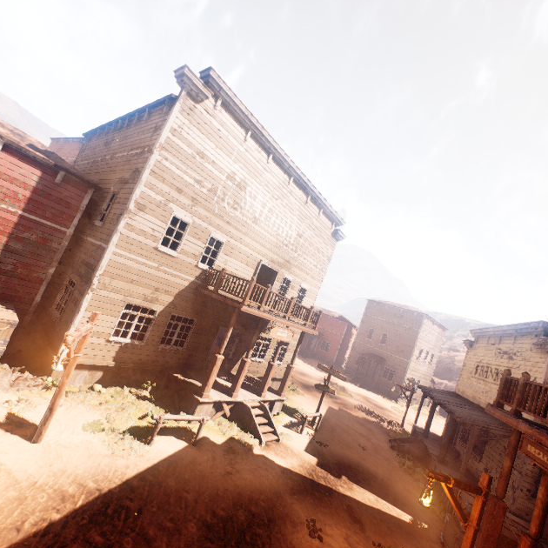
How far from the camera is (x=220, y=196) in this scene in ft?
41.4

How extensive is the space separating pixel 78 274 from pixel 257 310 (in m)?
7.02

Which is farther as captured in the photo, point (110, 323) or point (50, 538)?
point (110, 323)

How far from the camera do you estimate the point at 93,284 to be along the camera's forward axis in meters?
9.61

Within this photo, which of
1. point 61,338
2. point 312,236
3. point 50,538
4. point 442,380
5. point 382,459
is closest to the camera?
point 50,538

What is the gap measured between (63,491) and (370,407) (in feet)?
80.7

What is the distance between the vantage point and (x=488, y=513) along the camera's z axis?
734 centimetres

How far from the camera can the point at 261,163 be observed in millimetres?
13978

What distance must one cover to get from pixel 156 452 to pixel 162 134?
10609mm

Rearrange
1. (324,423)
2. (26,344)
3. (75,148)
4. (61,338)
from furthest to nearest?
(75,148)
(324,423)
(26,344)
(61,338)

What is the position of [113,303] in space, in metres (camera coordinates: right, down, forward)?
(-5.90, 1.06, 10.23)

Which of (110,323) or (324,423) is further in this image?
(324,423)

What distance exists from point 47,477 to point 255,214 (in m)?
11.9

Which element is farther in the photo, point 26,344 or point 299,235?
point 299,235

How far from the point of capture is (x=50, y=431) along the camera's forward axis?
7396 mm

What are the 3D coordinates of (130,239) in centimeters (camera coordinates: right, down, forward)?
(-526, -127, 1022)

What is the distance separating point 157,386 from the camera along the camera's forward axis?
12.1 metres

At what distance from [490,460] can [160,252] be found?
58.2 ft

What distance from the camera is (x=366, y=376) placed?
127ft

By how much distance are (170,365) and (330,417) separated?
11032mm

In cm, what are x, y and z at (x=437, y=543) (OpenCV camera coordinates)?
(531, 877, 912)

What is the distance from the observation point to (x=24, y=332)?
39.2ft

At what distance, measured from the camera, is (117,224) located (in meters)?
9.86
